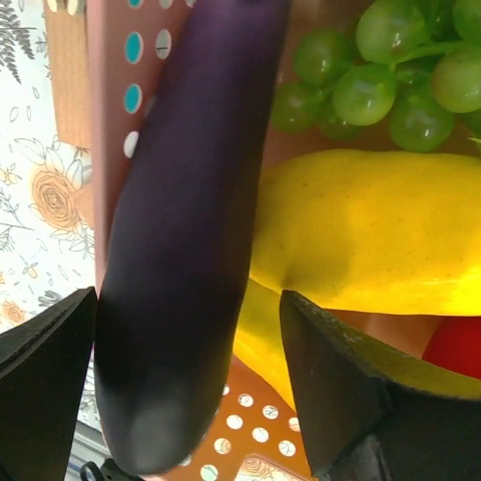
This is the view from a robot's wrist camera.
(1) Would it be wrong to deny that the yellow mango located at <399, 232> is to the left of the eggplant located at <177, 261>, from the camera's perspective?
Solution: No
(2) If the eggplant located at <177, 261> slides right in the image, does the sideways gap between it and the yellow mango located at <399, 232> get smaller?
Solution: Yes
